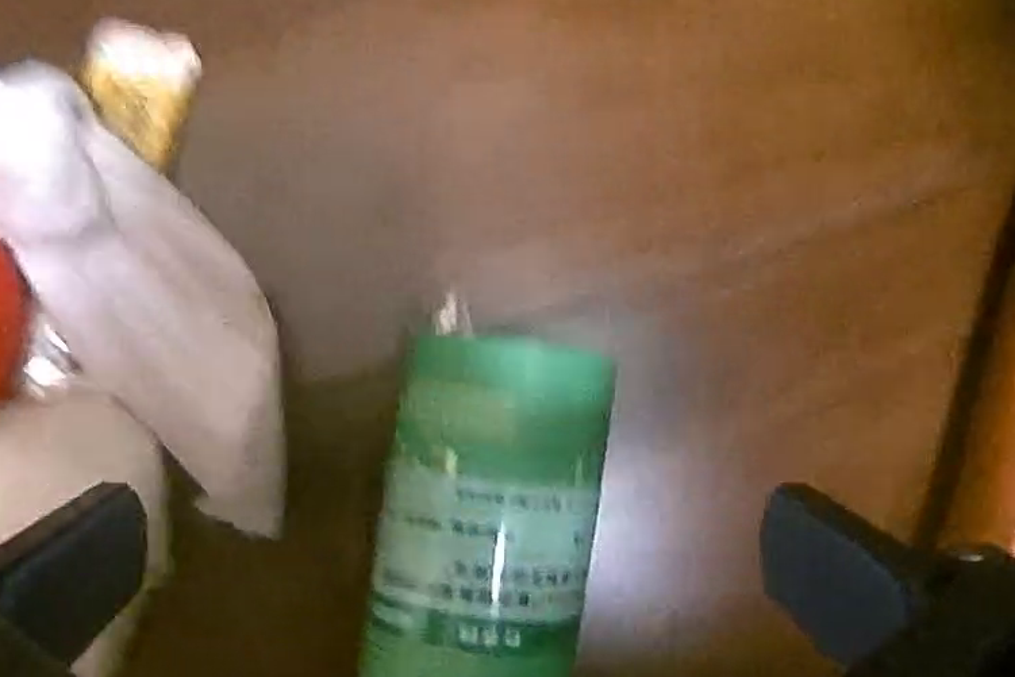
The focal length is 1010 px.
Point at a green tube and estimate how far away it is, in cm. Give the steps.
Position in the image: (475, 557)
Edge pixels: (375, 533), (591, 563)
Apparent span = √((591 − 375)² + (563 − 533)²) = 218 px
Real span ≈ 4.6 cm
Depth = focal length × real span ÷ apparent span = 1010 × 4.6 ÷ 218 = 21.3 cm
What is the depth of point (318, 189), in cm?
26.0
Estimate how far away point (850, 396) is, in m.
0.267
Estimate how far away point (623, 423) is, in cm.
26.0
